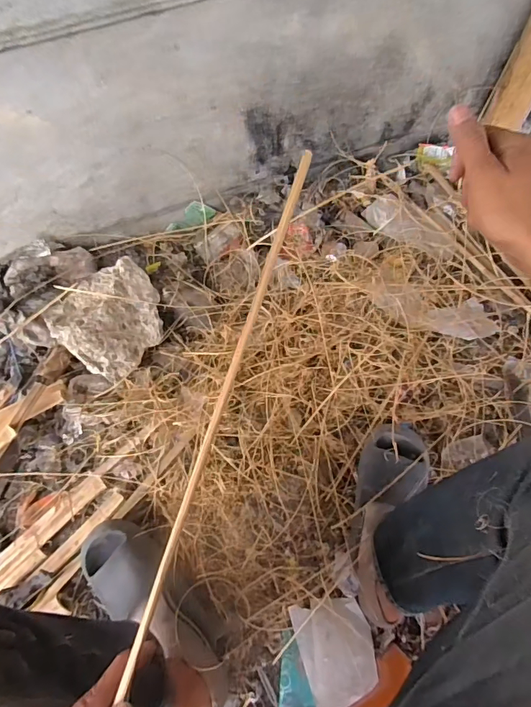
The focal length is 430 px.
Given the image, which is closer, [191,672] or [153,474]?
[191,672]

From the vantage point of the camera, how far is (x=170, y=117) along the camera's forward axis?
82.3cm

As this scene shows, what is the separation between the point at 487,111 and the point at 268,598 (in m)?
1.172

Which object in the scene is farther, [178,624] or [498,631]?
[178,624]

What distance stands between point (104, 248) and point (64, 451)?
0.467m

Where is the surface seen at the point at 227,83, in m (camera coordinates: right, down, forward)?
(-0.070, -0.501, 0.805)

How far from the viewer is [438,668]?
15.11 inches

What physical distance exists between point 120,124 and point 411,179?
2.186 feet

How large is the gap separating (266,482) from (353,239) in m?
0.606

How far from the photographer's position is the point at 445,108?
3.421 feet

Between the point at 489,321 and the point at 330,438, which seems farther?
the point at 489,321

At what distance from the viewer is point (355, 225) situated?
3.386 ft

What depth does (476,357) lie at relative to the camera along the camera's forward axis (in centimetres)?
86.4

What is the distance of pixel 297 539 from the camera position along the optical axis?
2.440ft

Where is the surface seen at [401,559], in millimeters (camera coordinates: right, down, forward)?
(192, 292, 594)

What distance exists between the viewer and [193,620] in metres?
0.684

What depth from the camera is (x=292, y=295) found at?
951mm

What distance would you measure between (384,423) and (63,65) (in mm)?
803

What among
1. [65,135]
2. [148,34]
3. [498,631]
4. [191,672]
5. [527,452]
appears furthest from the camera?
[65,135]

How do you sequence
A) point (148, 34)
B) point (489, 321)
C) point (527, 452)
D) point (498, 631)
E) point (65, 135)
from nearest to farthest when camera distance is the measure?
point (498, 631)
point (527, 452)
point (148, 34)
point (65, 135)
point (489, 321)

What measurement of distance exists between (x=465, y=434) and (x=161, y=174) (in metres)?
0.809

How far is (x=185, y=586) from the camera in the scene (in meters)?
0.698

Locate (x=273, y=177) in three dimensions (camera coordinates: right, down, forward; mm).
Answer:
(18, -421, 1031)
